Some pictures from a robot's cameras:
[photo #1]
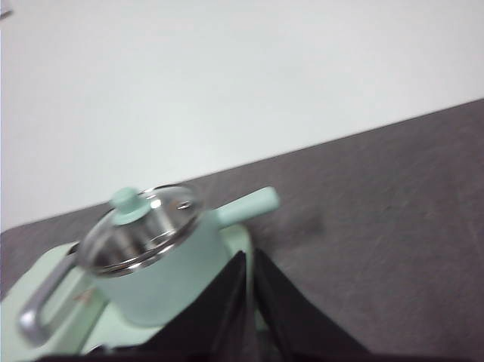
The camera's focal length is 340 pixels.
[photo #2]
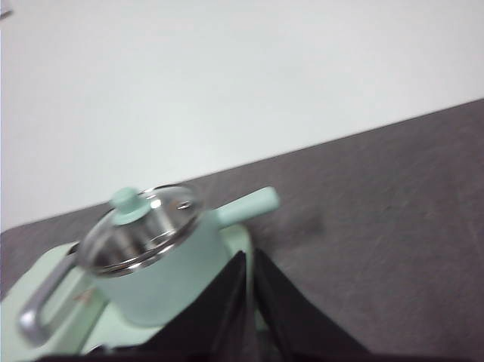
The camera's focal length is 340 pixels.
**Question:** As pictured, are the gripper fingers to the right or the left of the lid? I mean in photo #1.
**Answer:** right

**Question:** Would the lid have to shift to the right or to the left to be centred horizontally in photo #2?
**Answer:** right

